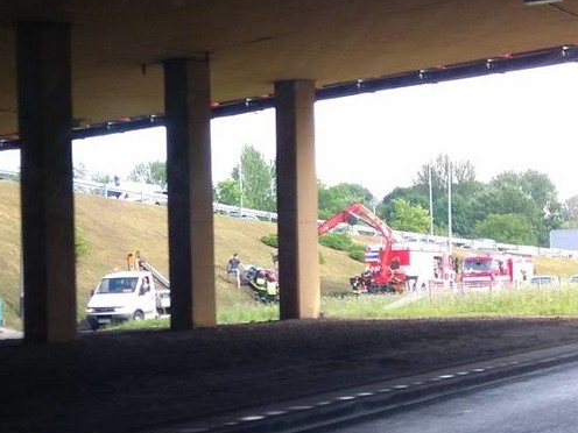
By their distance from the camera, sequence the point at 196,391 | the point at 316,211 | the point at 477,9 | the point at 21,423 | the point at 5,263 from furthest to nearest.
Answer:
the point at 5,263
the point at 316,211
the point at 477,9
the point at 196,391
the point at 21,423

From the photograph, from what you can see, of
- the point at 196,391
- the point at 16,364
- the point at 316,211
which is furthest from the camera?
the point at 316,211

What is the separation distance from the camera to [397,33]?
1250 inches

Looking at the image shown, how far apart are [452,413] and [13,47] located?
1866cm

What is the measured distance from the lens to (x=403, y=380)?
18.8 meters

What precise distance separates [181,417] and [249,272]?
52.7 meters

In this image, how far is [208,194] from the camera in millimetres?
34348

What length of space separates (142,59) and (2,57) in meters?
4.03

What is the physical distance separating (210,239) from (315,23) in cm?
758

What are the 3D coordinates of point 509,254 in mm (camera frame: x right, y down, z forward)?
(13211, 2292, 72970)

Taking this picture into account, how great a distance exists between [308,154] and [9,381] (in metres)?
20.9

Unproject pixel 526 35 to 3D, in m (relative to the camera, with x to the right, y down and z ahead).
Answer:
(6.48, -4.96, 33.64)

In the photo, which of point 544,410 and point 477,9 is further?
point 477,9

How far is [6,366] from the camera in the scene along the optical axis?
20610 millimetres

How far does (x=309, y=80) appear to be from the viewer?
3846 cm

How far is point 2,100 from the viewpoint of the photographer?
132 ft

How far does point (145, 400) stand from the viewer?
15977 mm

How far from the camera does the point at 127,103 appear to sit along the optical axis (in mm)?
42962

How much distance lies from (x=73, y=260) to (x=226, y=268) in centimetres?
4302

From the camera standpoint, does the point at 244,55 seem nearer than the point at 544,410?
No

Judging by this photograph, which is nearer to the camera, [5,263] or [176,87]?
[176,87]

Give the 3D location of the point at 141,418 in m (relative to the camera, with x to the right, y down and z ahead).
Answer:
(-1.78, 2.45, 14.37)

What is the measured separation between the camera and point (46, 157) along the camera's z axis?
2785 cm
